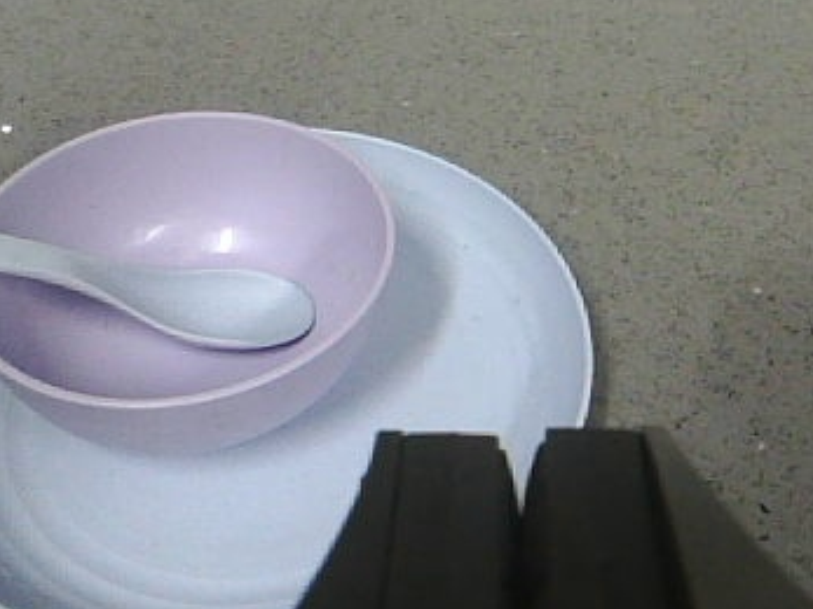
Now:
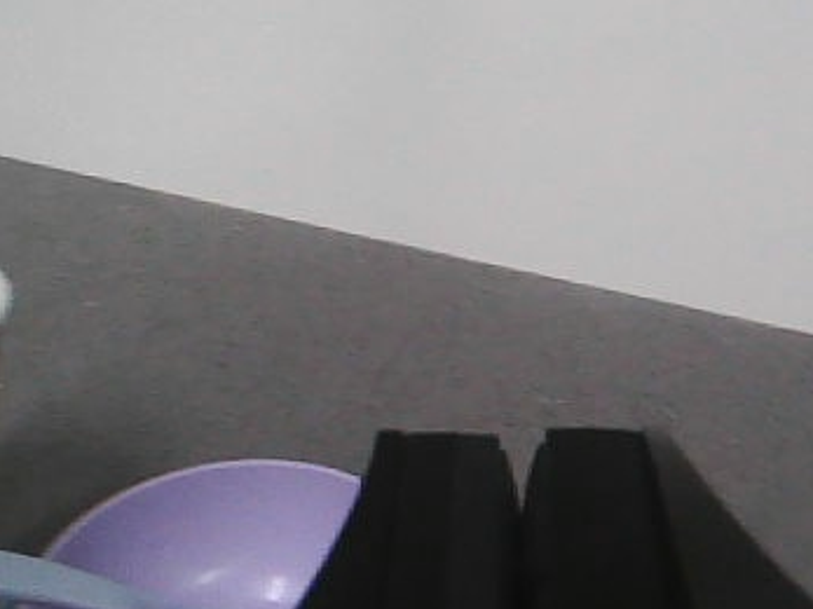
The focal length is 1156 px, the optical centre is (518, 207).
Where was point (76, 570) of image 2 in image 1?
[4, 235]
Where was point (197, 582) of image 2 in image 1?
[142, 238]
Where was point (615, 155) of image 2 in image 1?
out of view
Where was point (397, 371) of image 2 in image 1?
[338, 12]
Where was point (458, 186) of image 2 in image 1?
out of view
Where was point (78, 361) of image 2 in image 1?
out of view
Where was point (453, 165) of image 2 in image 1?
out of view
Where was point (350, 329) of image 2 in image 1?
out of view
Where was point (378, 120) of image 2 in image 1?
out of view
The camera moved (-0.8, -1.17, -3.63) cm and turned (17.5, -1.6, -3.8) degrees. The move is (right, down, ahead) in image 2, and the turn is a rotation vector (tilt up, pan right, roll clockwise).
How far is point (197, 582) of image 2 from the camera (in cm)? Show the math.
Same point in image 1: (142, 238)
Lens distortion: small
With the camera's turn undone = (142, 238) rotated by (-17.5, 1.6, 3.8) degrees = (145, 578)
Shift in x = 145 − 197 = -52 px
Pixels from centre = 145 − 518 = -373 px
Depth = (focal length × move right − pixels from centre × move ahead) ÷ shift = (1156 × (-0.8) − (-373) × (-3.63)) ÷ (-52) = (-924.8 − 1353.99) ÷ (-52) = -2278.79 ÷ (-52) = 43.8 cm
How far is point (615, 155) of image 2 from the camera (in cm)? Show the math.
Same point in image 1: out of view, so can't triangulate
Depth by eye ≈ 70.1 cm
